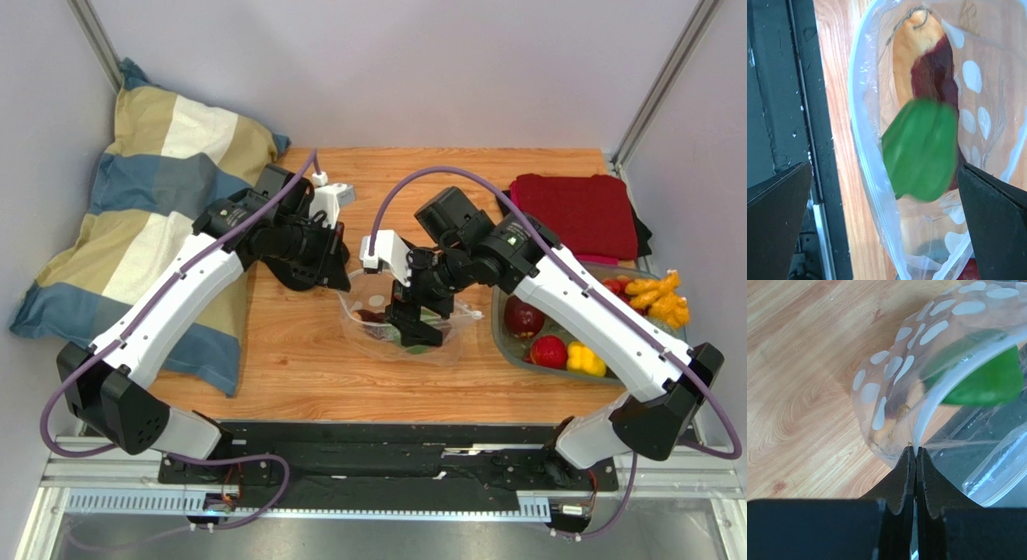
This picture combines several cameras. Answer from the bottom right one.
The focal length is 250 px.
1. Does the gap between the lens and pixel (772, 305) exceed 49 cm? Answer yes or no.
no
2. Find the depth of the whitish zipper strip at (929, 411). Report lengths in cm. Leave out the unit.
13.1
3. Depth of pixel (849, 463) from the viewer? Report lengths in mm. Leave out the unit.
383
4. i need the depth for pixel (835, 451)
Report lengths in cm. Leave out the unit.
37.0
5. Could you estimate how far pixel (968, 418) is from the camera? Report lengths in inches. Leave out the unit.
17.9
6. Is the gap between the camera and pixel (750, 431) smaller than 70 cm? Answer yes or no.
yes
